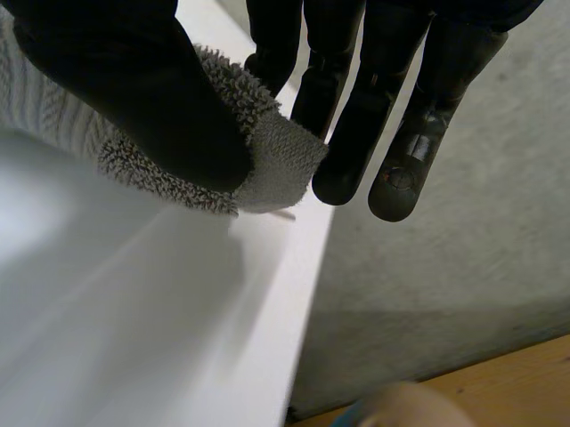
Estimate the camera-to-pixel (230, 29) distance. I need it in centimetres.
52.9 centimetres
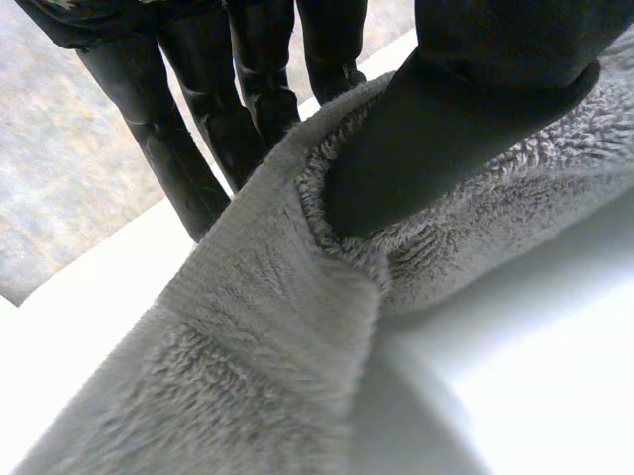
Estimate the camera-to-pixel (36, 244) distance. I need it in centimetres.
63.9 centimetres
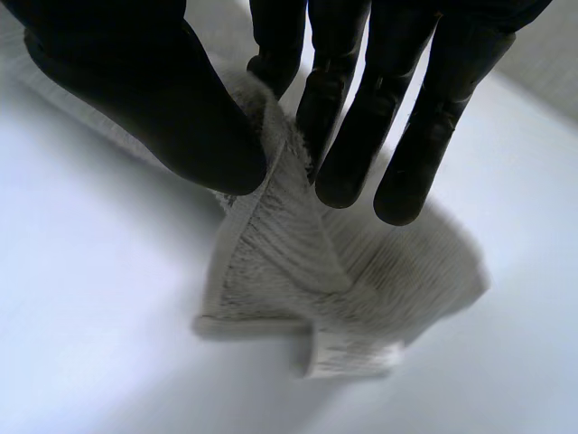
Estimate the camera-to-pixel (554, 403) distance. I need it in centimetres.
29.6 centimetres
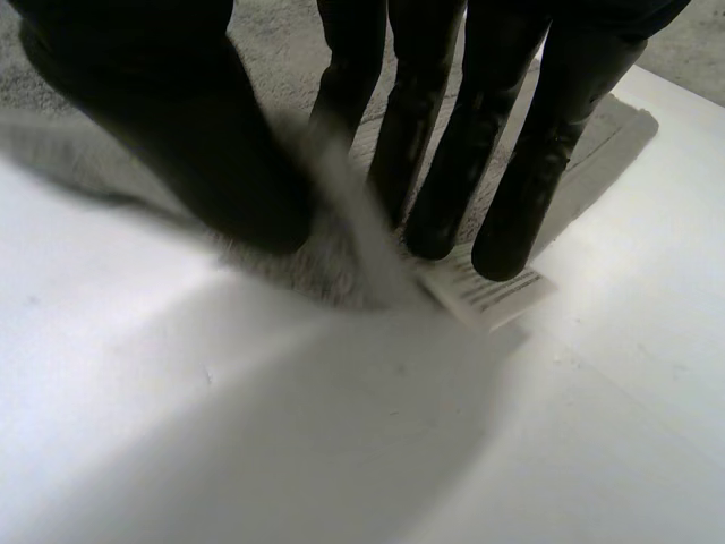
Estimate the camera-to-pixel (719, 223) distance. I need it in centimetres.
37.5 centimetres
